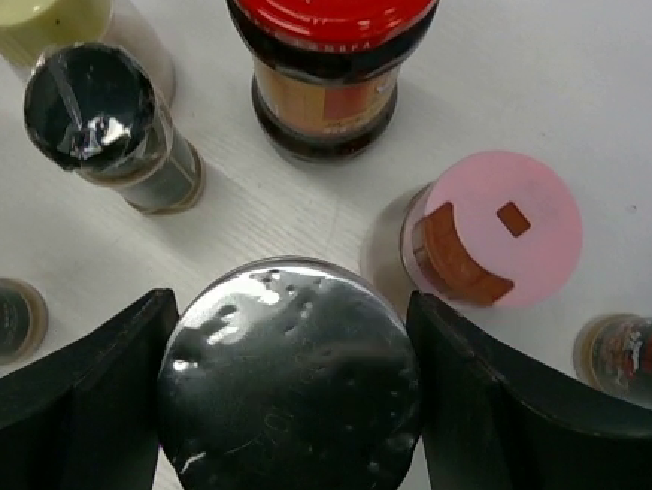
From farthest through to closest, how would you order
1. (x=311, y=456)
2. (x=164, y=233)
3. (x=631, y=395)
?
1. (x=164, y=233)
2. (x=631, y=395)
3. (x=311, y=456)

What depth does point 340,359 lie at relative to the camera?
4.46 inches

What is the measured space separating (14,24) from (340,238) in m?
0.16

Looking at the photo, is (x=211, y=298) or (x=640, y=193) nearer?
(x=211, y=298)

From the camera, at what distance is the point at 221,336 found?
0.373 ft

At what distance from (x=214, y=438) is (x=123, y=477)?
0.68 inches

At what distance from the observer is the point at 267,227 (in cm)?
27.5

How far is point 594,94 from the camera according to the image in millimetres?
290

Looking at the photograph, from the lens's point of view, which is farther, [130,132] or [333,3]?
[130,132]

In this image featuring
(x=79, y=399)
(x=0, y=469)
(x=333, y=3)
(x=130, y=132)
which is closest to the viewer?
(x=0, y=469)

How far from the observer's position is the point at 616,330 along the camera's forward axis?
0.25m

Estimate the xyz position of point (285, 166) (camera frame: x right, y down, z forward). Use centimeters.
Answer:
(-1.9, -3.7, 27.9)

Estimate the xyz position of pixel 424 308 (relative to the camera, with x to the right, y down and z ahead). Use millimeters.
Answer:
(21, 14, 131)

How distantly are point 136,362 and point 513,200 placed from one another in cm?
11.5

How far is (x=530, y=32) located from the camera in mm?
293

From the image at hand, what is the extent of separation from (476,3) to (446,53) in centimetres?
3.1

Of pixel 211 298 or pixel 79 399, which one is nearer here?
pixel 79 399

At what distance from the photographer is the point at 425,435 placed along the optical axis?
0.13 meters

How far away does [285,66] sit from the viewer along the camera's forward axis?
0.567 ft

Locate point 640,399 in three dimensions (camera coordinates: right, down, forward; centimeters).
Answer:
(11.8, 5.8, 22.8)

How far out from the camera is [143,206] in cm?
25.9

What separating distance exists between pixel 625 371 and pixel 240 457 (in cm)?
17.8

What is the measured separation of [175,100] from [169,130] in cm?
8.7
